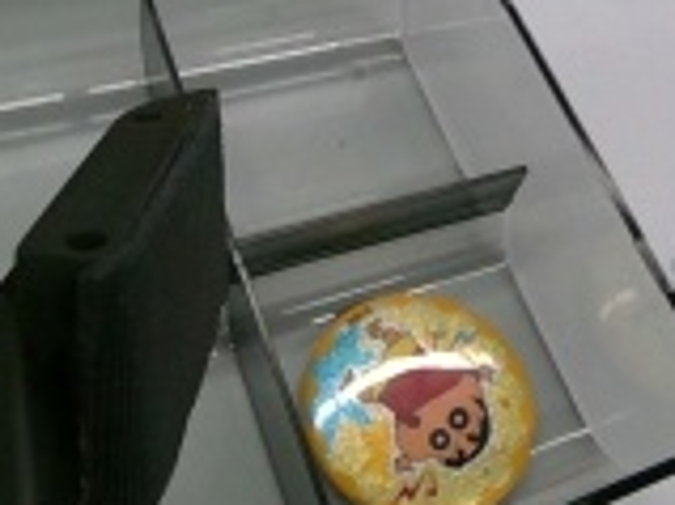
Depth reading at the box seen at 388,70? Give it in cm. Answer: 20.9
Depth reading at the round yellow cartoon badge seen at 422,409? Give it in cm. Answer: 16.7
Depth reading at the spot at pixel 286,70? Give it in cm. Answer: 20.5
